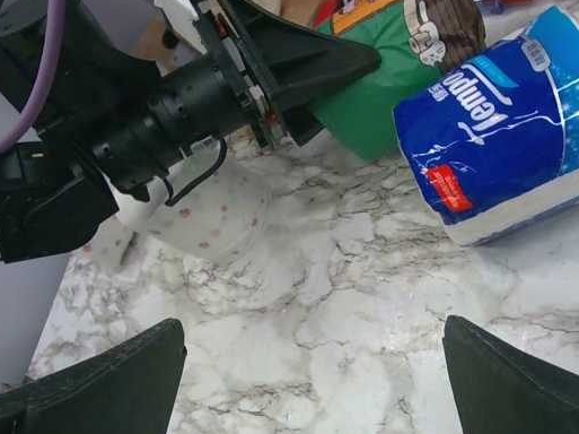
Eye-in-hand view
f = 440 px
> How far are the pincers' tips from the roll at x=524, y=133? (in inches) Tell me briefly.
Estimated at 6.5 in.
